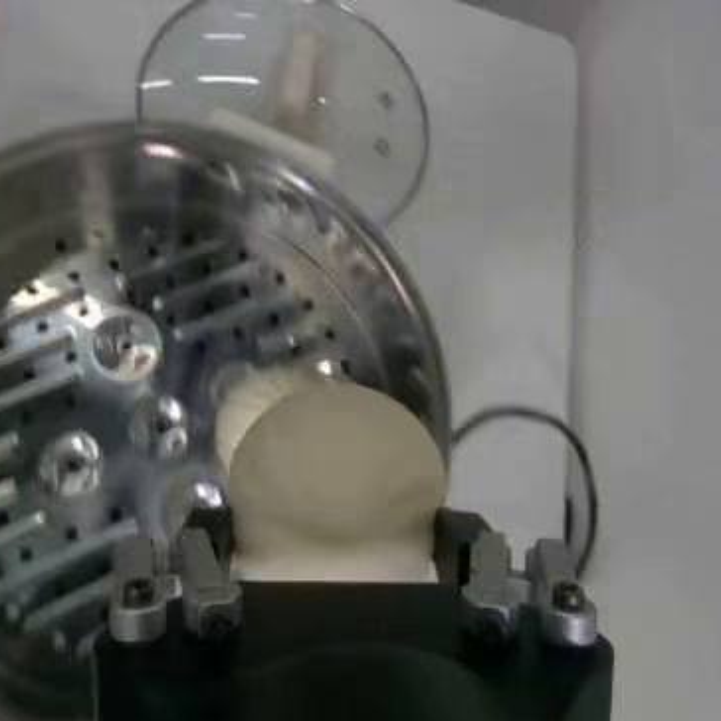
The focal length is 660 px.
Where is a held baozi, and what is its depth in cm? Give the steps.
Position in the image: (327, 474)
Endpoints: (230, 480), (446, 483)
Apparent size = √((446 − 230)² + (483 − 480)²) = 216 px
True size ≈ 7.6 cm
Distance = focal length × true size / apparent size = 660 × 7.6 / 216 = 23.2 cm
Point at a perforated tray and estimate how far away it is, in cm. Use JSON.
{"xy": [38, 456], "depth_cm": 35.9}
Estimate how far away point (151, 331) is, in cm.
39.1
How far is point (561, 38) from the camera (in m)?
0.740
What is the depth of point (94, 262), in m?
0.395
